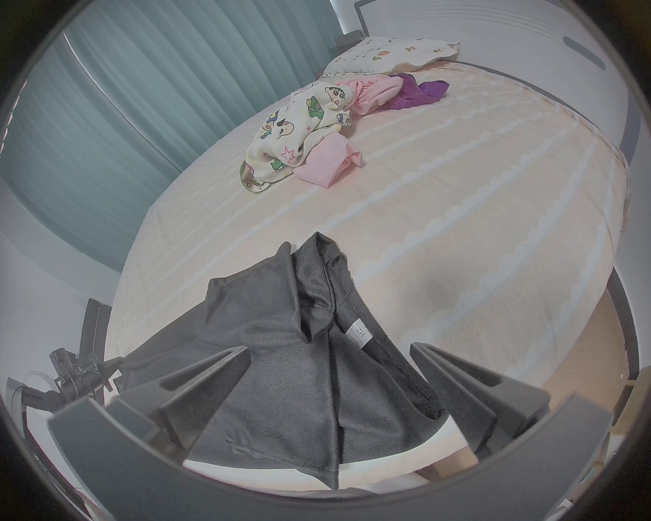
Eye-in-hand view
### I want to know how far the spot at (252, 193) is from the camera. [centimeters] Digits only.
31.8

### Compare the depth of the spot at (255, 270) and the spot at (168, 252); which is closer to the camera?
spot at (255, 270)

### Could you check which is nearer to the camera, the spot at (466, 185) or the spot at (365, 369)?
spot at (365, 369)

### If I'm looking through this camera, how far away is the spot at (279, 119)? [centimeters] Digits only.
29.7

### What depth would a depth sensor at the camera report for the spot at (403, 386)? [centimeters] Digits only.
10.7

